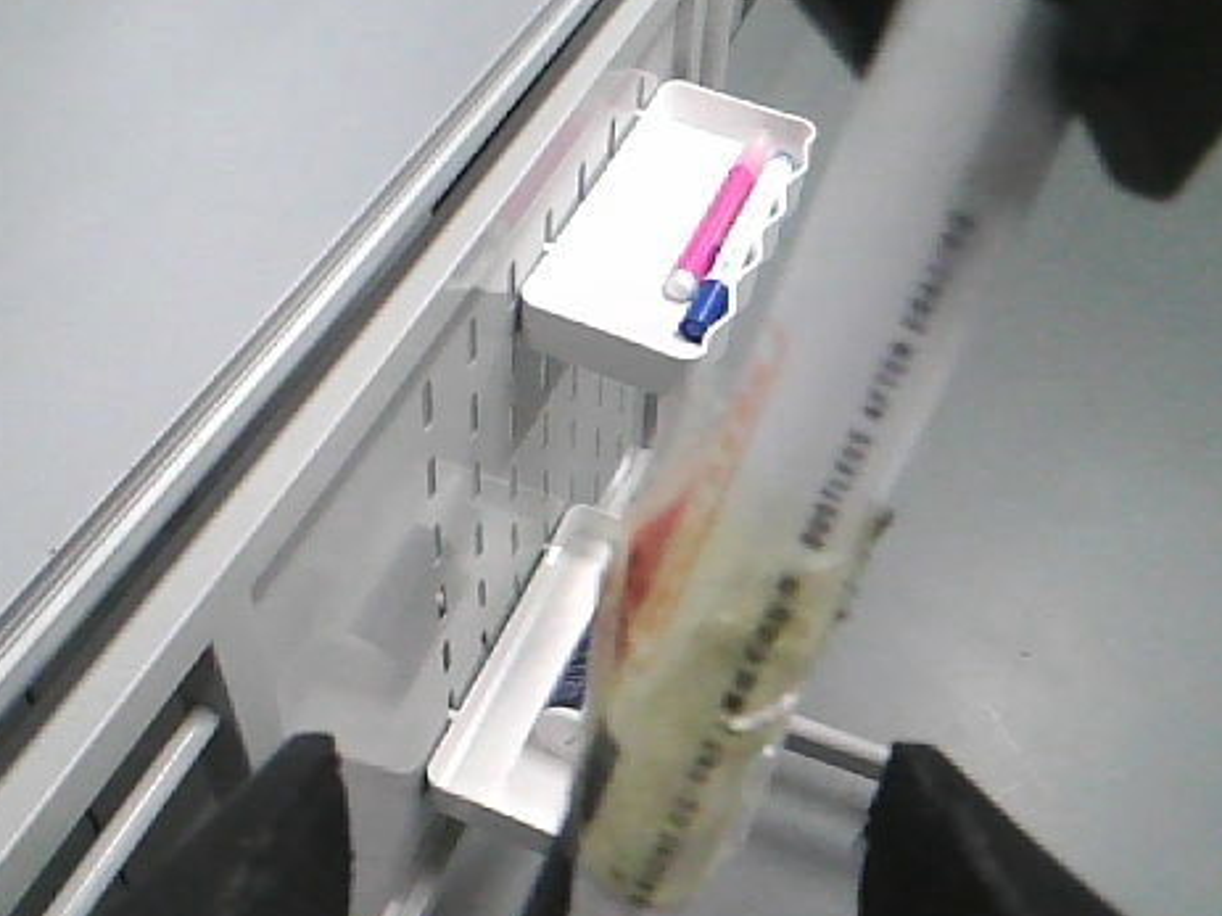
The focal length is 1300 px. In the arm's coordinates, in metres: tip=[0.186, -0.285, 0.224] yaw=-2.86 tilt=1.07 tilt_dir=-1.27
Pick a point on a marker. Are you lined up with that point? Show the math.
Marker: pixel (827, 487)
Where the gripper would land, going straight down: (611, 903)
Gap right in the image ≈ 0.017 m
Gap up in the image ≈ 0.018 m
Image right, in the arm's axes = (cos(yaw), sin(yaw)) = (cos(-2.86), sin(-2.86)) = (-0.961, -0.278)
Image up, in the arm's axes = (-sin(yaw), cos(yaw)) = (0.278, -0.961)
Move = gap right * image right + gap up * image up = 0.017 * (-0.961, -0.278) + 0.018 * (0.278, -0.961) = (-0.011, -0.022) m
Goal = tip + move = (0.186, -0.285) + (-0.011, -0.022) = (0.175, -0.307) m
Distance to move = sqrt((-0.011)^2 + (-0.022)^2) = 0.025 m
Lined up (within 0.02 m)? 0.025 >= 0.02, so no
